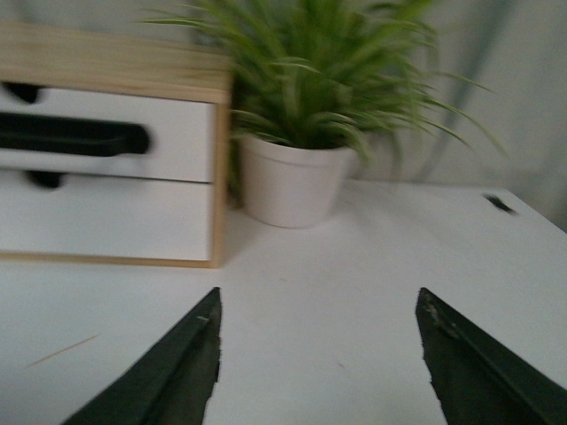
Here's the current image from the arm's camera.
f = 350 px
- Camera distance of the spot at pixel (x=431, y=354)?
- 0.090m
- From the spot at pixel (x=176, y=140), how far is the spot at pixel (x=495, y=309)?
- 0.413m
- Q: distance between the spot at pixel (x=431, y=280) and the spot at pixel (x=205, y=377)?
- 0.434m
- Along the viewing direction, how far away is the spot at pixel (x=431, y=280)?
- 0.461m
- which of the spot at pixel (x=205, y=377) and the spot at pixel (x=285, y=126) does the camera see from farther away
- the spot at pixel (x=285, y=126)
- Give me the depth of the spot at pixel (x=43, y=176).
- 0.337m
- In this image, which is closer: the spot at pixel (x=495, y=309) or the spot at pixel (x=176, y=140)?
- the spot at pixel (x=176, y=140)
